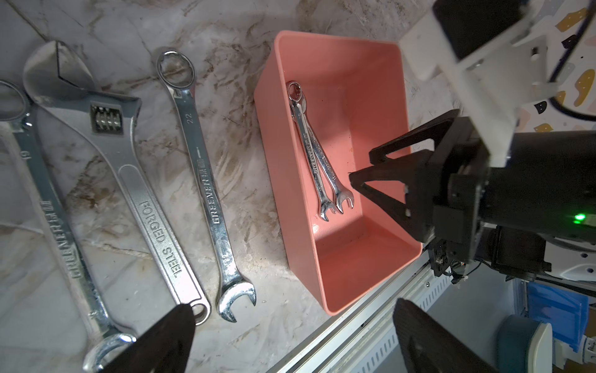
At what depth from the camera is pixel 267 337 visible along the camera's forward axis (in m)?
0.25

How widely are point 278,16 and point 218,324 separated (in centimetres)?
33.6

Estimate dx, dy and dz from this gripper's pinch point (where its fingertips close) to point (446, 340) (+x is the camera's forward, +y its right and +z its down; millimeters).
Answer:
(-28, 49, -6)

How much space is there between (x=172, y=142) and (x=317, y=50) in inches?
6.16

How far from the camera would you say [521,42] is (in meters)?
0.10

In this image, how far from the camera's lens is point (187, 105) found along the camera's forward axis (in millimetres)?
201

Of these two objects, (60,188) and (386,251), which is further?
(386,251)

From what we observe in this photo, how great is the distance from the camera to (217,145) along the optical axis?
0.22m

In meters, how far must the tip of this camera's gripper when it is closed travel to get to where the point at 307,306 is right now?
0.21

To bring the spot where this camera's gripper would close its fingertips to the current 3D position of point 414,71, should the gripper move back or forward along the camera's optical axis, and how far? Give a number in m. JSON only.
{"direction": "forward", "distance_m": 0.029}

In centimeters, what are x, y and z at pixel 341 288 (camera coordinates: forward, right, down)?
(22.7, 5.1, 9.7)

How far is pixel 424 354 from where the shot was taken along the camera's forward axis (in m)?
0.07

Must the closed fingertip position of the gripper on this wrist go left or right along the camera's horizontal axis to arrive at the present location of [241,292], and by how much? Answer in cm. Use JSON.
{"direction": "left", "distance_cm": 5.8}

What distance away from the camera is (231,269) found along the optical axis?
0.741 ft

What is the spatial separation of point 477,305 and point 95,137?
31.74 inches

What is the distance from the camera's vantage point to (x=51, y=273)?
0.531ft

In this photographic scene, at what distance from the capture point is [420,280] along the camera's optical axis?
40.9 cm

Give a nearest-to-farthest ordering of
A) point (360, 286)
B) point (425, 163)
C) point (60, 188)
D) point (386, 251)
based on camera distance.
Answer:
point (425, 163) < point (60, 188) < point (360, 286) < point (386, 251)

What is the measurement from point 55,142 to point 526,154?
0.32m

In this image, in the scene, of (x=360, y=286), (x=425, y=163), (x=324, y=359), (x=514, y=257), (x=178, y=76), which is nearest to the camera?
(x=425, y=163)

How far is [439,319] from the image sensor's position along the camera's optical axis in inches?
17.75

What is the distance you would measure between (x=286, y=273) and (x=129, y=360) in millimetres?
211

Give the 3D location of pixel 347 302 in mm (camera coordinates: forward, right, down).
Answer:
(206, 53, 101)

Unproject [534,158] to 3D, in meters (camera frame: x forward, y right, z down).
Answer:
(0.120, 0.138, -0.019)

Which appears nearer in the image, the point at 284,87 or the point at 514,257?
the point at 284,87

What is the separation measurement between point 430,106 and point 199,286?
19.01 inches
